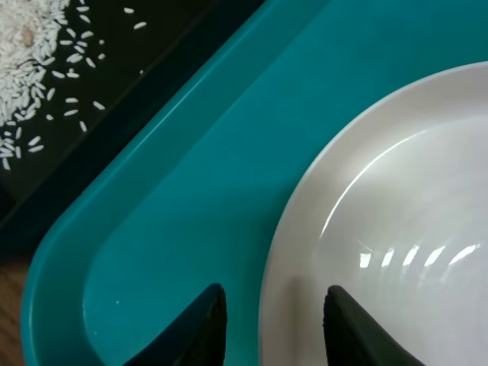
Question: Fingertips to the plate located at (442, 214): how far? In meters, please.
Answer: approx 0.079 meters

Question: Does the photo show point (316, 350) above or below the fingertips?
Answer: below

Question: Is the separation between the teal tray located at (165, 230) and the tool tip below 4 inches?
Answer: yes

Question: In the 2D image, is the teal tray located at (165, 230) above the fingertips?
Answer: yes

